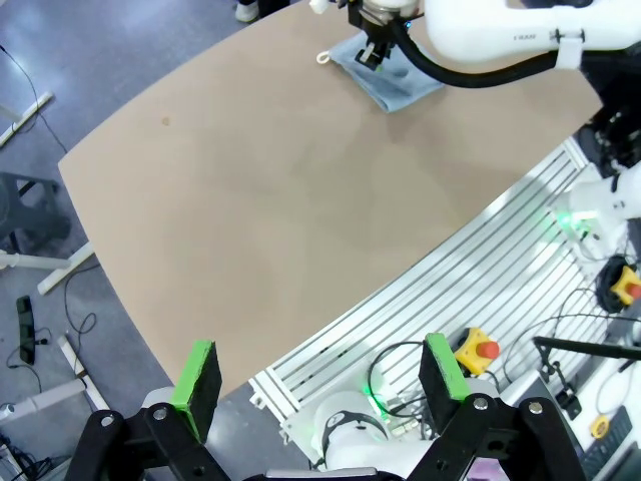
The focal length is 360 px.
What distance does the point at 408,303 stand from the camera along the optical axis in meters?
0.763

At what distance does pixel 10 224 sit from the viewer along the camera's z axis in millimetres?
1125

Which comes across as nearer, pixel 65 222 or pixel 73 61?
pixel 65 222

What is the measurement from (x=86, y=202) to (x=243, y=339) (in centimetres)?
42.0

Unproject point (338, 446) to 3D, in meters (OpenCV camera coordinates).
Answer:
(0.030, 0.316, 0.520)

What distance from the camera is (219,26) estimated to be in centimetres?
161.8

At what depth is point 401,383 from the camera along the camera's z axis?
744 mm

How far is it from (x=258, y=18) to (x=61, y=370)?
6.764ft

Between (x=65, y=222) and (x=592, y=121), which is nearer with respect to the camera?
(x=65, y=222)

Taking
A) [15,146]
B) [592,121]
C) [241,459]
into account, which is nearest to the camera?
[241,459]

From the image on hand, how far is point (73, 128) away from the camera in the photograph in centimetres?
154.1

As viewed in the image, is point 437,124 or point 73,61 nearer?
point 437,124

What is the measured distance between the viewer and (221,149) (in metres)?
0.644

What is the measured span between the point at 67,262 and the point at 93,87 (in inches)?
37.35

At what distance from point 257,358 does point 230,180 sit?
31.9 centimetres

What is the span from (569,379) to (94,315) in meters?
1.864

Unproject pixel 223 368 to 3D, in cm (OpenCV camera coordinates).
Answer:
(-16.9, 21.3, 60.5)

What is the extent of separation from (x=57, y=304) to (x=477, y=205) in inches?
72.01

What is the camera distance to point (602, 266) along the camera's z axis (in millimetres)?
763

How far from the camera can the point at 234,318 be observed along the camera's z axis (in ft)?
2.017

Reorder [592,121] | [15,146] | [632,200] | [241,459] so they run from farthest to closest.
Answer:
[592,121], [15,146], [241,459], [632,200]

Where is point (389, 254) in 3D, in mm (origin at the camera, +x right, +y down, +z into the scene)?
(123, 11, 634)

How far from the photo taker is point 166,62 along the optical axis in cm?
159.0
